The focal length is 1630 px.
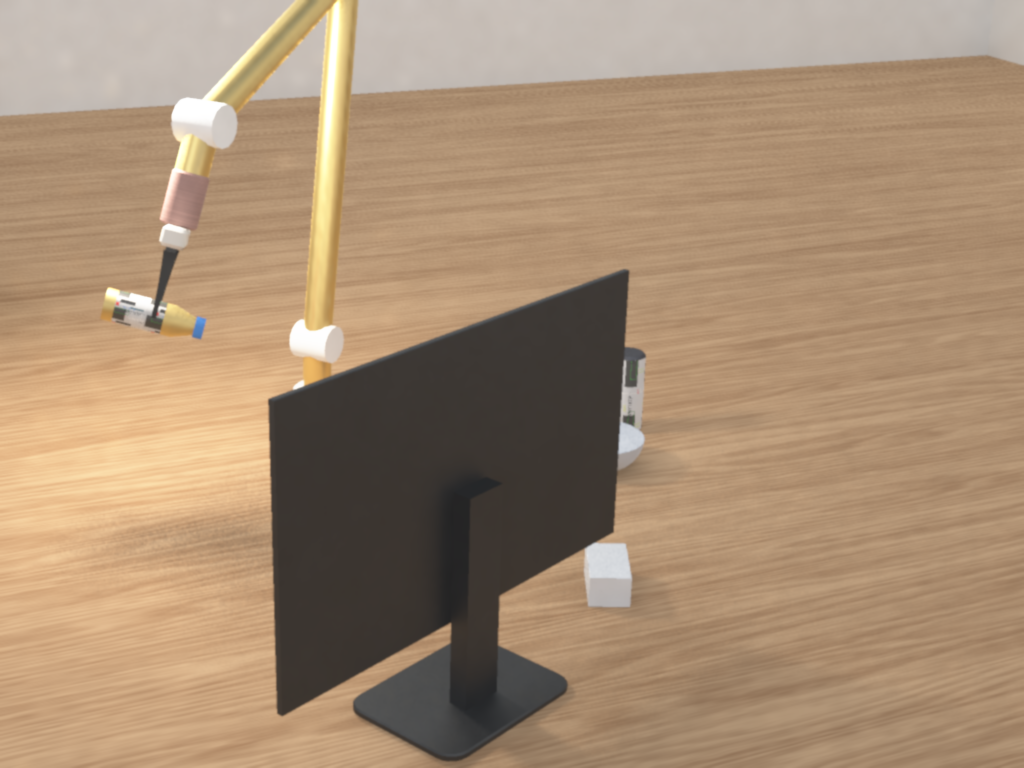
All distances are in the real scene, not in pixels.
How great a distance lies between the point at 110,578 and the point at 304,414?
2.321 feet

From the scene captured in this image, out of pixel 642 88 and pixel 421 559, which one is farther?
pixel 642 88

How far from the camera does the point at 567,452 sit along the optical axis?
194.2 centimetres

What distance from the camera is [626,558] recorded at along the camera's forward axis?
7.080 feet

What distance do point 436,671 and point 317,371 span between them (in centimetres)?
84.3

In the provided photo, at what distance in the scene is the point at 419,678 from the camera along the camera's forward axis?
1.93 meters

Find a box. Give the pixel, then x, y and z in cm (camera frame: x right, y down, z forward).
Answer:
[607,575], at (12.4, 24.8, 211.3)

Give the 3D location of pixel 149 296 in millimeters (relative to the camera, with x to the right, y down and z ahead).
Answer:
(-714, -172, 3210)

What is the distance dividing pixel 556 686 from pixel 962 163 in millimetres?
2921

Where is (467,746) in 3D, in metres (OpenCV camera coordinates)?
(-0.049, 0.402, 1.808)

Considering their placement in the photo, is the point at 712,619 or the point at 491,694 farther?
the point at 712,619

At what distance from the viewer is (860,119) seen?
4.90 m

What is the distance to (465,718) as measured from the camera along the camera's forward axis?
1.86 metres

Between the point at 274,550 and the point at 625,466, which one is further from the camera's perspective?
the point at 625,466

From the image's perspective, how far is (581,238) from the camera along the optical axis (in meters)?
3.67

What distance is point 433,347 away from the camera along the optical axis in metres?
1.70

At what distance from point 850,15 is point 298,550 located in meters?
4.52

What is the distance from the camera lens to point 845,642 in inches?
81.09
